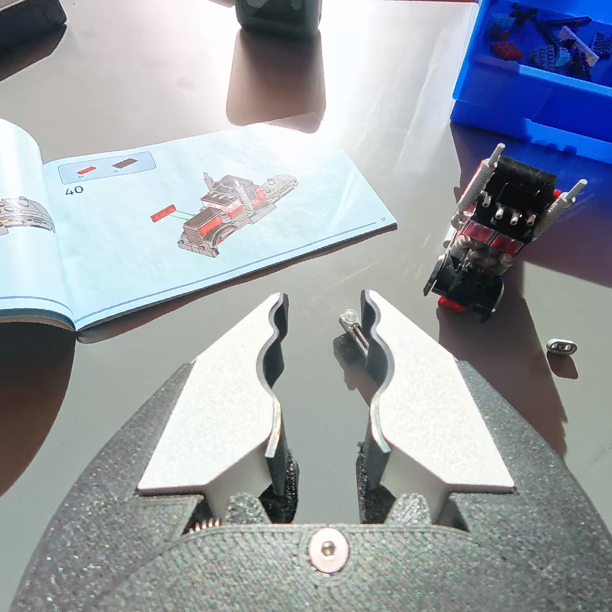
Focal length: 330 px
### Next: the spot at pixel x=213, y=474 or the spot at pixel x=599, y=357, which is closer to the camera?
The spot at pixel x=213, y=474 is closest.

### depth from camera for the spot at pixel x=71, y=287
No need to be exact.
I'd say 18 cm.

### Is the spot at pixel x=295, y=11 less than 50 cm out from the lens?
Yes.

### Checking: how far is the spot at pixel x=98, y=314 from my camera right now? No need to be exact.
18 cm from the camera.

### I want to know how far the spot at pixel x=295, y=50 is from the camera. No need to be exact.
32 cm from the camera.

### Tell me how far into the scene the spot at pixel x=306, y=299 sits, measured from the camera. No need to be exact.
The spot at pixel x=306, y=299 sits about 19 cm away.

